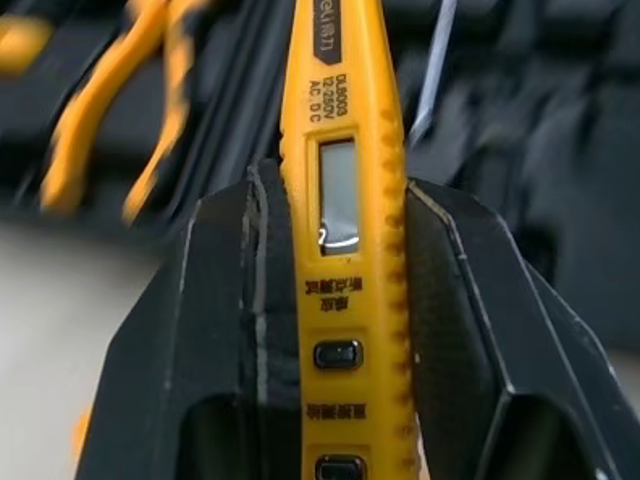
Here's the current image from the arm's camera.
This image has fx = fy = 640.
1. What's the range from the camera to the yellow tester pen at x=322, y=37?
0.096 m
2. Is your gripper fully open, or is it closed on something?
It is closed on something, with a jaw against each side of it.
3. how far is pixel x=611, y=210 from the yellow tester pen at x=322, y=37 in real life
0.127 m
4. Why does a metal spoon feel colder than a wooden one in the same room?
Metal conducts heat away from your hand faster than wood does.
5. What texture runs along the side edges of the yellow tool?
Its side edges have a row of small raised ridges.
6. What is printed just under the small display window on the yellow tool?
Dark Chinese characters are printed just under the display window.
